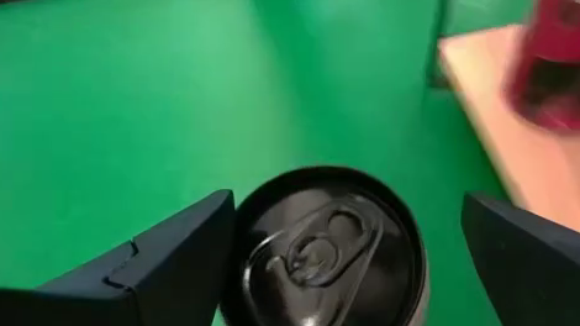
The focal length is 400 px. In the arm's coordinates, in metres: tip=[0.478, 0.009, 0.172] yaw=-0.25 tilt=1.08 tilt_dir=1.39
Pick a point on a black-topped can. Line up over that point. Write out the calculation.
Black-topped can: pixel (326, 298)
Where the gripper would land: (349, 215)
Gap right in the picture ≈ -0.007 m
Gap up in the picture ≈ -0.020 m
Picture right, in the arm's axes = (cos(yaw), sin(yaw)) = (cos(-0.25), sin(-0.25)) = (0.969, -0.247)
Picture up, in the arm's axes = (-sin(yaw), cos(yaw)) = (0.247, 0.969)
Move = gap right × picture right + gap up × picture up = -0.007 × (0.969, -0.247) + (-0.020) × (0.247, 0.969) = (-0.012, -0.018) m
New position = tip + move = (0.478, 0.009) + (-0.012, -0.018) = (0.466, -0.009) m
Length of the move = √((-0.012)² + (-0.018)²) = 0.022 m
Lined up before moving (within 0.02 m)? 0.022 ≥ 0.02, so no
